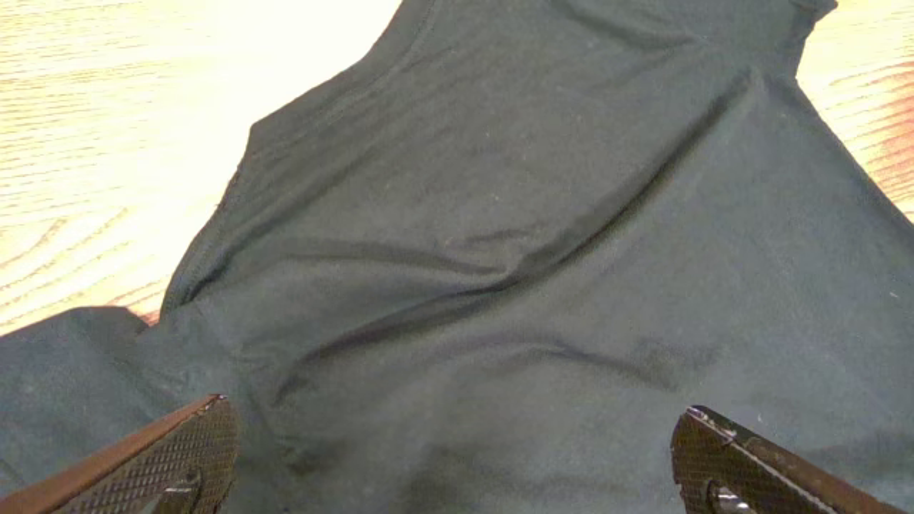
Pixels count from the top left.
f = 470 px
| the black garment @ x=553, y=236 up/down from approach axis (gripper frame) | 53 mm down. |
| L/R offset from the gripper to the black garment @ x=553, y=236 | 64 mm right. |
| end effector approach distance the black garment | 218 mm. |
